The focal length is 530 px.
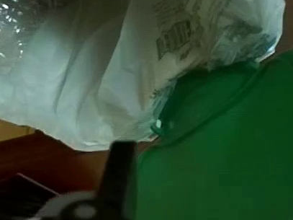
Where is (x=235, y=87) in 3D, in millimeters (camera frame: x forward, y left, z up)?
(348, -59, 15)

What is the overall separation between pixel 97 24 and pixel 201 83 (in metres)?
0.138

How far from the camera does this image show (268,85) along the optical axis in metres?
0.316

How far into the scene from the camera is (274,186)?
0.273 metres

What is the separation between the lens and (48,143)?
672 mm

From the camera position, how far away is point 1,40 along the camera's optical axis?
400 mm

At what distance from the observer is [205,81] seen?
0.370 m

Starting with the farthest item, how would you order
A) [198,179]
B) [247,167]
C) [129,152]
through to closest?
[198,179]
[247,167]
[129,152]

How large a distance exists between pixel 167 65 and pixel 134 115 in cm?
5.6

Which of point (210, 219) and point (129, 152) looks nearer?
point (129, 152)

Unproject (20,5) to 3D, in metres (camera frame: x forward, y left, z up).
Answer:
(0.398, 0.093, 0.078)

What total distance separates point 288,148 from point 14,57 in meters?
0.232

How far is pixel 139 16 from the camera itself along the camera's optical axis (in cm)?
39.9

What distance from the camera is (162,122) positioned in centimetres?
41.7

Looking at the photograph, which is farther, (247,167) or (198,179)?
(198,179)

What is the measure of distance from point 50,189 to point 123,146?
59.1 cm

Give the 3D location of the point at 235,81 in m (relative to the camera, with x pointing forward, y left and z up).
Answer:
(0.348, -0.059, 0.019)

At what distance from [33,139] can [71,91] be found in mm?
262

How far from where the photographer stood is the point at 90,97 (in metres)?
0.432

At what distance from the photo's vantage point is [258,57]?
33.9 centimetres

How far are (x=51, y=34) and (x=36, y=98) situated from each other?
5.6 centimetres

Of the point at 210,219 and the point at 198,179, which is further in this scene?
the point at 198,179

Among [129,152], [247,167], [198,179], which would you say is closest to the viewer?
[129,152]
